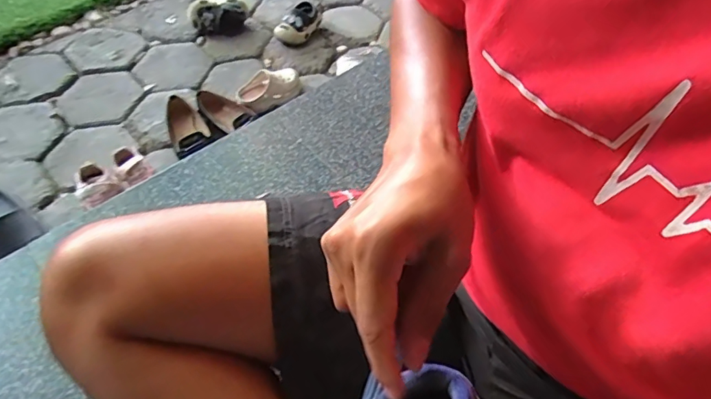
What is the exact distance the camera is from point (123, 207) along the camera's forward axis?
2.918ft

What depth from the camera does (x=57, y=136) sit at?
3.908ft

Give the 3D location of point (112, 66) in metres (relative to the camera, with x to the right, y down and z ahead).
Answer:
(-0.645, -0.354, 1.317)

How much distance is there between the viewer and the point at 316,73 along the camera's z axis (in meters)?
1.30

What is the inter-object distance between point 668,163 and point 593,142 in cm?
3.7

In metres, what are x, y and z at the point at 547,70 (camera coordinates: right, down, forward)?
(0.099, -0.067, 0.246)

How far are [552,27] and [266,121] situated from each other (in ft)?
2.71

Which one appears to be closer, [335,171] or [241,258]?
[241,258]

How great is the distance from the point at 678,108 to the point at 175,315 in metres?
0.37

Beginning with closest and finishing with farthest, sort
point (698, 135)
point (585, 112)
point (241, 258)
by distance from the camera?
point (698, 135) < point (585, 112) < point (241, 258)

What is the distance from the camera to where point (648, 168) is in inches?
9.04

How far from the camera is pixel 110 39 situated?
4.527 feet

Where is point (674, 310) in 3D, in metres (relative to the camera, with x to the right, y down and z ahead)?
(0.161, 0.056, 0.239)

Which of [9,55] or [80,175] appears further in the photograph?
[9,55]

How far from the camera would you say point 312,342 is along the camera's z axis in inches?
17.11

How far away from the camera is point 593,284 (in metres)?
0.28

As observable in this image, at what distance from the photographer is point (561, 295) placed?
30.0 cm

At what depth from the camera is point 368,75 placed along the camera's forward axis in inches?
42.91

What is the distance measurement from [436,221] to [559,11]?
12.1 centimetres

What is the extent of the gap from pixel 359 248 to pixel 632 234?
14.5 cm

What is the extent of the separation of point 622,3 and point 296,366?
37.7 centimetres

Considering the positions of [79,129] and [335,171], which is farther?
[79,129]

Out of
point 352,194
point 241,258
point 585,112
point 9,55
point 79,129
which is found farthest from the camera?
point 9,55
